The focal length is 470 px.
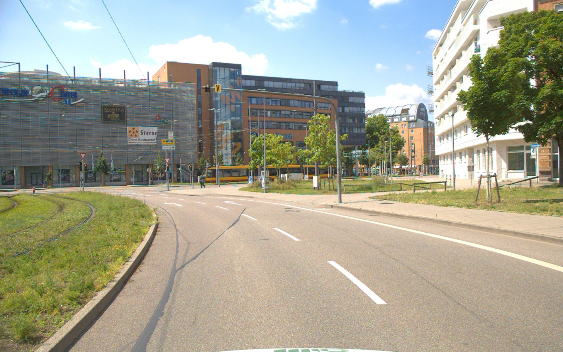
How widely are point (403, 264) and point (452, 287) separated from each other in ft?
5.79

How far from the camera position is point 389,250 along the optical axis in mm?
9886

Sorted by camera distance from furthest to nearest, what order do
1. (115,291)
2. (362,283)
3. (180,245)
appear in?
(180,245)
(362,283)
(115,291)

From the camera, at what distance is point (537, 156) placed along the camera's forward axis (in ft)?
140

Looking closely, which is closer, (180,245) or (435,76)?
(180,245)

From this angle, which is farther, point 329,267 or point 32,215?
point 32,215

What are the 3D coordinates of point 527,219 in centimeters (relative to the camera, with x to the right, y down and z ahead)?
(697, 128, 1369)

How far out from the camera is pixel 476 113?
62.3 ft

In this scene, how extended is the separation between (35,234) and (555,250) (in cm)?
1287

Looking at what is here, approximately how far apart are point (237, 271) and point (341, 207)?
1590 centimetres

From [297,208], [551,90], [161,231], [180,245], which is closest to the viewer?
[180,245]

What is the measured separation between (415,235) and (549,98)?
845 inches

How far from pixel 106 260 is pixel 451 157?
70416 millimetres

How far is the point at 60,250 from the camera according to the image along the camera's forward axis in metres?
9.75

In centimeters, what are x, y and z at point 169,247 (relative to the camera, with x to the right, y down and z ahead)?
(-266, 161, 1084)

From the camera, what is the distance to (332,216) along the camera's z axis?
19040mm

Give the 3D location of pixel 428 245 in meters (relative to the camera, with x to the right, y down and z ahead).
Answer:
(3.15, 1.53, 10.50)

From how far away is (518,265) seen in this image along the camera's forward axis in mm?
8033

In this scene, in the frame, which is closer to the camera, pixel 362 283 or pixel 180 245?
pixel 362 283

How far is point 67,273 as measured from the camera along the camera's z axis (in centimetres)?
714

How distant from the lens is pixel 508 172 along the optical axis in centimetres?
4540

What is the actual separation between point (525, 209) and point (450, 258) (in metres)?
8.75

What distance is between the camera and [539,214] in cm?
1459
